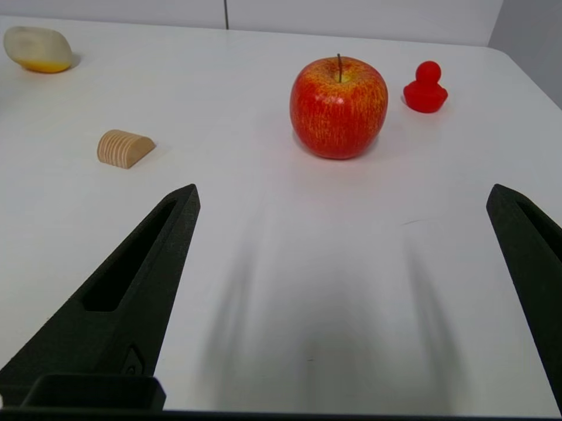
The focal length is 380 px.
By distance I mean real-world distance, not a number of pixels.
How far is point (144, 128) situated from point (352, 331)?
0.268m

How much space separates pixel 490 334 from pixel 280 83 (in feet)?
1.145

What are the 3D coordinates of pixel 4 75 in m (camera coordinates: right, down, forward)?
(-0.312, -0.153, 0.450)

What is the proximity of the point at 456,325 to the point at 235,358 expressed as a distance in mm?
117

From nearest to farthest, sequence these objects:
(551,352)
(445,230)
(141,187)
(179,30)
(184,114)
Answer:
(551,352) → (445,230) → (141,187) → (184,114) → (179,30)

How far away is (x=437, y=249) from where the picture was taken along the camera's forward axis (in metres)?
0.239

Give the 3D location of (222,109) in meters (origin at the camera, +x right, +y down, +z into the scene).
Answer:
(-0.058, -0.102, 0.388)

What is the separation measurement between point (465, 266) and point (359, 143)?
4.88 inches

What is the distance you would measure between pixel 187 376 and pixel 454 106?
379mm

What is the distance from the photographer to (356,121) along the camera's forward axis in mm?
282

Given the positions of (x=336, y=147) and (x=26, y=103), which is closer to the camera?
(x=336, y=147)

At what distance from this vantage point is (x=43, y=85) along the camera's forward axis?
43.1 centimetres

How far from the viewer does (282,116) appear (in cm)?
37.9

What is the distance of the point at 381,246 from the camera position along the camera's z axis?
24.2cm

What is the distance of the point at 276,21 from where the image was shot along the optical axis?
1.926ft

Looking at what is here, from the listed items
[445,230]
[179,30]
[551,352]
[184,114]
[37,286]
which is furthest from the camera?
[179,30]

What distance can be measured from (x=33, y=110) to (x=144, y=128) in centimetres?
12.1

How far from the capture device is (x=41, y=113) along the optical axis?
1.244ft

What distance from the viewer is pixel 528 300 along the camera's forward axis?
0.314 feet

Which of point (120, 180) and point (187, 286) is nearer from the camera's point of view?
point (187, 286)

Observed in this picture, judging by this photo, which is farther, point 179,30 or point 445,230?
point 179,30

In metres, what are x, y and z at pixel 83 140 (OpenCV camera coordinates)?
(-0.171, -0.061, 0.341)

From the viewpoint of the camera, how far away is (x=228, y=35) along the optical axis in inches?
22.78
